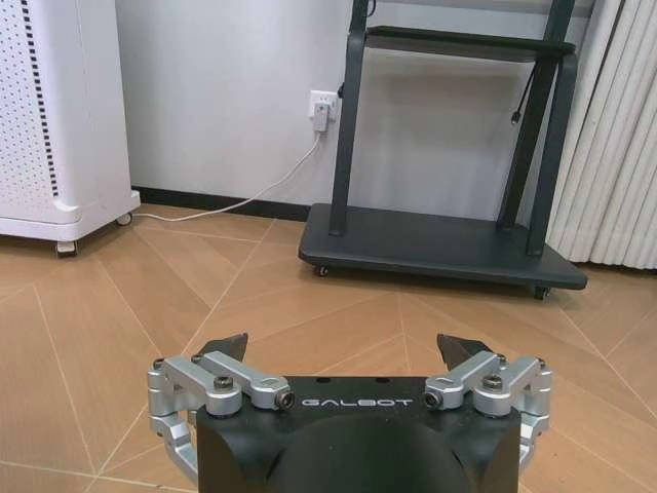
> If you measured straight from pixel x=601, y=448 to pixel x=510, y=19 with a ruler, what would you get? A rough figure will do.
43in
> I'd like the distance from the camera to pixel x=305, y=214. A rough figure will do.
55in
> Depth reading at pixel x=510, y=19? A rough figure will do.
45in
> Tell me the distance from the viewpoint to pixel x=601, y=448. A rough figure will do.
23in
